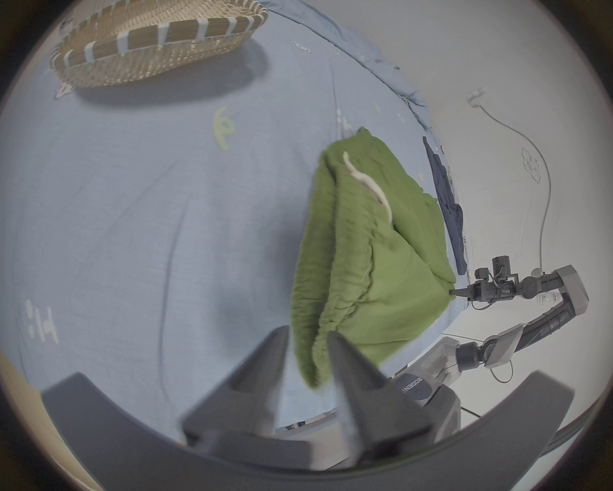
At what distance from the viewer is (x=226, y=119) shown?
12.4cm

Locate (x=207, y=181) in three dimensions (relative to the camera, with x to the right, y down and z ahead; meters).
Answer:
(-0.077, -0.049, 0.111)

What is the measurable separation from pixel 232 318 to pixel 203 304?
0.023 meters

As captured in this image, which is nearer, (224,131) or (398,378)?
(224,131)

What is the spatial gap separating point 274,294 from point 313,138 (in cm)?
18.1

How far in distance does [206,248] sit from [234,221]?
0.030m

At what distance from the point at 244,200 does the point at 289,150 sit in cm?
7.8

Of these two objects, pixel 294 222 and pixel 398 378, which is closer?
pixel 294 222

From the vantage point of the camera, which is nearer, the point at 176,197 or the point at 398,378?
the point at 176,197

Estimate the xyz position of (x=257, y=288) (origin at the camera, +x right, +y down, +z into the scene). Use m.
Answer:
(-0.038, 0.033, 0.121)

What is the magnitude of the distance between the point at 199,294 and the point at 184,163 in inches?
3.94

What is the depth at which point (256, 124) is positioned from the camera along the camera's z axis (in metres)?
0.141

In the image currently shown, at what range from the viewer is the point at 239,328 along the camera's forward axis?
0.356 feet

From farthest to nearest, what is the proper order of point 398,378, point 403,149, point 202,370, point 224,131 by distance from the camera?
point 403,149 → point 398,378 → point 224,131 → point 202,370

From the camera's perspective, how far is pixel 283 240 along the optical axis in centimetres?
14.0

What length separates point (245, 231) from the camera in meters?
0.123

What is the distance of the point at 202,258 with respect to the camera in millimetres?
103

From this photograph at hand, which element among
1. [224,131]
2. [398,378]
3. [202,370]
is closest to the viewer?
[202,370]

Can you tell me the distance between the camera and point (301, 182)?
16.0 centimetres

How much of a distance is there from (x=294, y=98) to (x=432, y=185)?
0.533 m

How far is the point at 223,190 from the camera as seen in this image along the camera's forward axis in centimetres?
11.8

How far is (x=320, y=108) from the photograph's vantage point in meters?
0.199

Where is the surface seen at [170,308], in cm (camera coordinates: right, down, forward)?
(-9.1, 4.2, 8.6)
